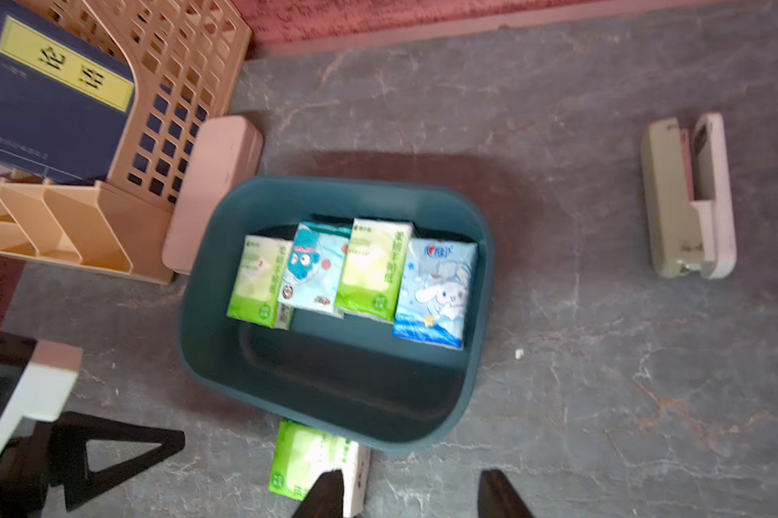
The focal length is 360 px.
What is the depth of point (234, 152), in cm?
36.6
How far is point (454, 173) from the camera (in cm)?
31.6
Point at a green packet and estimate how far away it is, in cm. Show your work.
Pixel: (378, 246)
Endpoints: (363, 315), (383, 221)
Span in pixels = √((383 − 363)² + (315 − 221)²) = 96 px
True span ≈ 7.3 cm
Distance from the camera = focal length × true span ÷ span in pixels = 360 × 7.3 ÷ 96 = 27.4 cm
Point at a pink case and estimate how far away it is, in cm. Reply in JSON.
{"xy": [230, 142], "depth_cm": 37.1}
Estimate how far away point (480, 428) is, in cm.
26.1
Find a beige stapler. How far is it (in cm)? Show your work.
Pixel: (687, 184)
Endpoints: (681, 128), (696, 271)
Span in pixels = √((696 − 681)² + (271 − 128)²) = 144 px
True span ≈ 9.5 cm
Distance from the camera = focal length × true span ÷ span in pixels = 360 × 9.5 ÷ 144 = 23.8 cm
